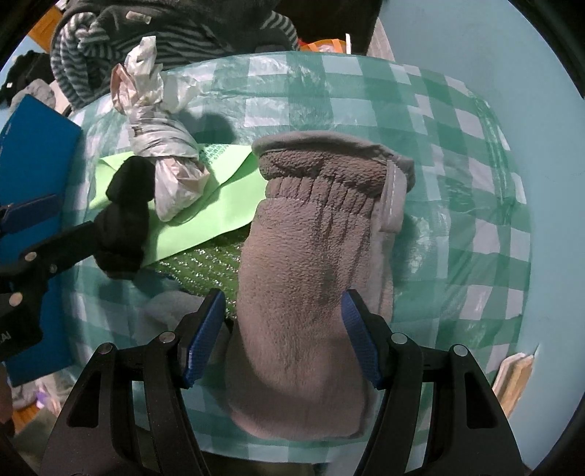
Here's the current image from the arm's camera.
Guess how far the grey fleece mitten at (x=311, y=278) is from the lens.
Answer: Close to 9.9 cm.
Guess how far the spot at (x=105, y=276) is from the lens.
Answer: Close to 15.9 cm.
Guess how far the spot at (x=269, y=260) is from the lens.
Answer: Close to 9.9 cm.
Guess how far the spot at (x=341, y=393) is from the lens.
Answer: Close to 10.5 cm.
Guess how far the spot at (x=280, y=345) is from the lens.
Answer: Close to 10.1 cm.
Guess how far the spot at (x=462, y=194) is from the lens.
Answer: Close to 14.3 cm.
